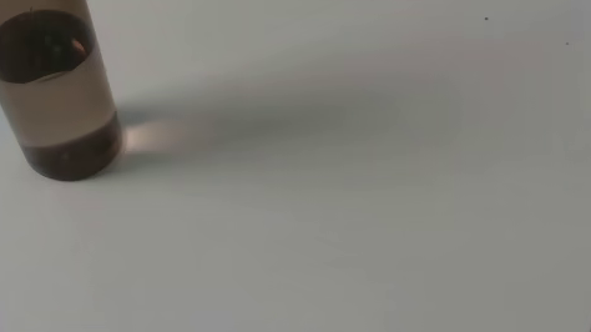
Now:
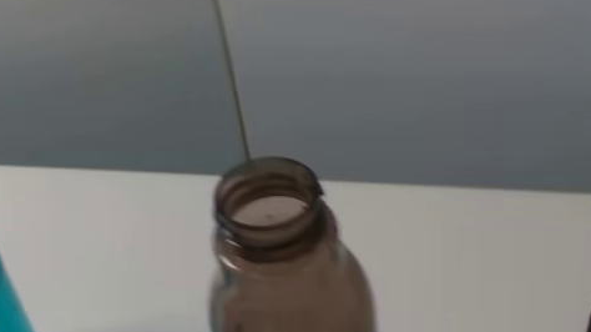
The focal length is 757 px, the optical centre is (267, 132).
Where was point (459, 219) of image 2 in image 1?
out of view
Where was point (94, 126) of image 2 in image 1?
out of view
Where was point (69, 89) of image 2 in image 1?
out of view
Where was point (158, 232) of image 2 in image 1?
out of view
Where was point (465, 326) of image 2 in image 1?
[171, 13]
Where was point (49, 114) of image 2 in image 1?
out of view
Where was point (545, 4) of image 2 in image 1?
out of view
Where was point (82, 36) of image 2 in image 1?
out of view
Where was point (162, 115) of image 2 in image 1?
out of view
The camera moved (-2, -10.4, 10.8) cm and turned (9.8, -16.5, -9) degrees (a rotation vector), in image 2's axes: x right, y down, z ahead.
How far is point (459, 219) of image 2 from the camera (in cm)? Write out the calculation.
Match in image 1: out of view, so can't triangulate
Depth ≈ 52.9 cm
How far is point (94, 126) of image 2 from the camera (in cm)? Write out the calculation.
Match in image 1: out of view, so can't triangulate
Depth ≈ 79.0 cm
